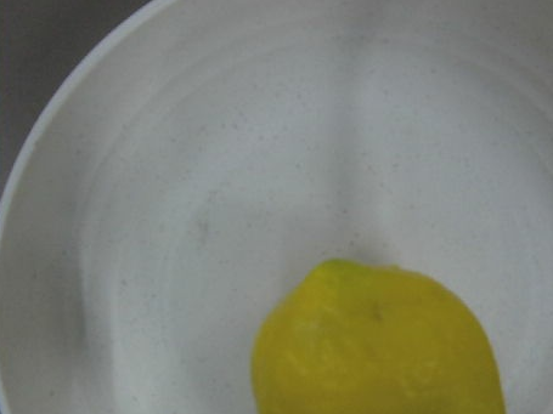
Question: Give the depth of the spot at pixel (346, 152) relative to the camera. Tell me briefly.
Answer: The camera is separated from the spot at pixel (346, 152) by 16.5 cm.

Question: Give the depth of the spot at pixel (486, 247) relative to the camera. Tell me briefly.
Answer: The camera is separated from the spot at pixel (486, 247) by 16.8 cm.

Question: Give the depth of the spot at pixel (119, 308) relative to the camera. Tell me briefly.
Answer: The camera is separated from the spot at pixel (119, 308) by 16.9 cm.

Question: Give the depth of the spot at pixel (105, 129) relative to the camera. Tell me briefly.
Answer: The camera is separated from the spot at pixel (105, 129) by 15.3 cm.

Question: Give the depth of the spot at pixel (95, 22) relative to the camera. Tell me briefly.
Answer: The camera is separated from the spot at pixel (95, 22) by 16.5 cm.

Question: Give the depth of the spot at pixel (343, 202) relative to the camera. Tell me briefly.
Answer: The camera is separated from the spot at pixel (343, 202) by 16.7 cm.

